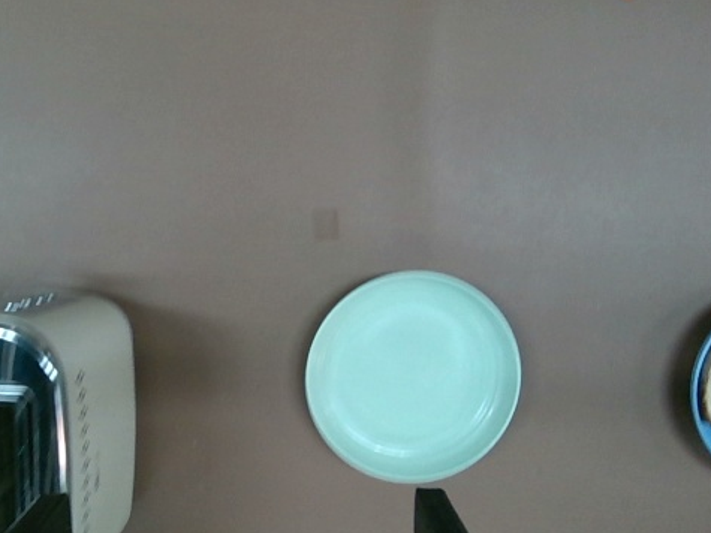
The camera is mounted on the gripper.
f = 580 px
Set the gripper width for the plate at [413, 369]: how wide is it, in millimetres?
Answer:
~200 millimetres
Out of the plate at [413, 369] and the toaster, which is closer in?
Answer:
the toaster
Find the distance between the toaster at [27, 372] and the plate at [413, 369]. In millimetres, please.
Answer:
~341 millimetres
